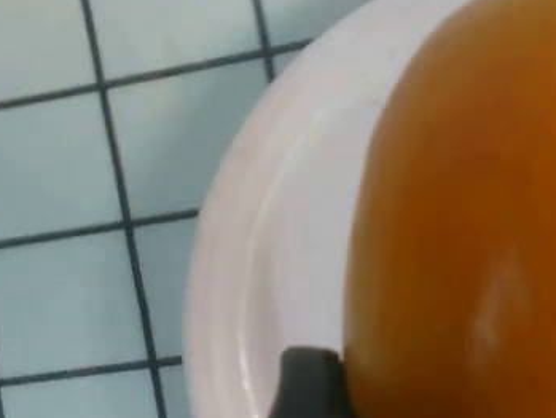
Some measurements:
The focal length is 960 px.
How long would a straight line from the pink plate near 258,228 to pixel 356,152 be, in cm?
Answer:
3.3
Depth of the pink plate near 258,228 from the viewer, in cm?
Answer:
25.5
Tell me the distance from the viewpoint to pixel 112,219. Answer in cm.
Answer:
27.1
